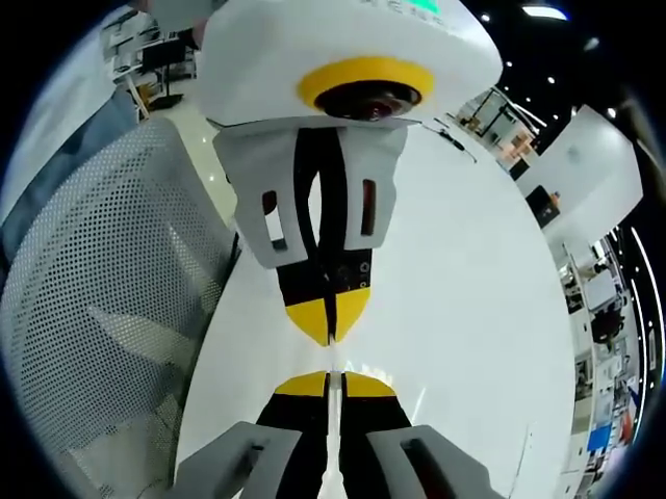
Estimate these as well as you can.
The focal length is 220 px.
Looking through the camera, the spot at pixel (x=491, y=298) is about 325 mm away.
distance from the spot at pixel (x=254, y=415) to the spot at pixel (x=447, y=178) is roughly 619 mm
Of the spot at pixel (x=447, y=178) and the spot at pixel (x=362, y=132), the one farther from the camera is the spot at pixel (x=447, y=178).
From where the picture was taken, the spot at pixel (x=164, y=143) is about 112 mm away.
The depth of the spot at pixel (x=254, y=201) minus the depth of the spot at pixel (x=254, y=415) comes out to -66 mm.
